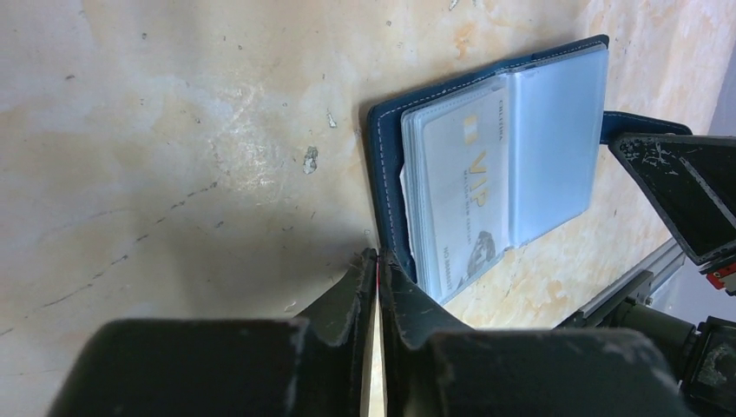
**Question:** How far is the spot at pixel (101, 293) from me, looking through this camera? Answer in a sentence.
**Answer:** Its depth is about 9.6 cm.

**Question:** Compute the depth of the spot at pixel (704, 198) in camera coordinates. Tell me briefly.
**Answer:** Around 18.8 cm.

**Question:** Say the depth of the spot at pixel (147, 160). Tell me briefly.
**Answer:** 9.5 cm or so.

**Question:** Tell me the distance between the camera and the spot at pixel (42, 111). Tell me briefly.
**Answer:** Roughly 8.0 cm.

**Question:** Measure how far the spot at pixel (42, 111) and the spot at pixel (147, 160) are from each other. Tell me briefly.
**Answer:** 2.2 cm or so.

**Question:** Measure the straight-line distance from the spot at pixel (101, 293) to the spot at pixel (605, 286). Tell me briefly.
**Answer:** ~41.5 cm

**Question:** Estimate the camera's range to the spot at pixel (652, 273). Answer in a sentence.
**Answer:** It's roughly 45.0 cm from the lens.

**Question:** Which lies at a shorter distance from the camera: the spot at pixel (699, 161) or the spot at pixel (605, 286)? Tell me briefly.
**Answer:** the spot at pixel (699, 161)

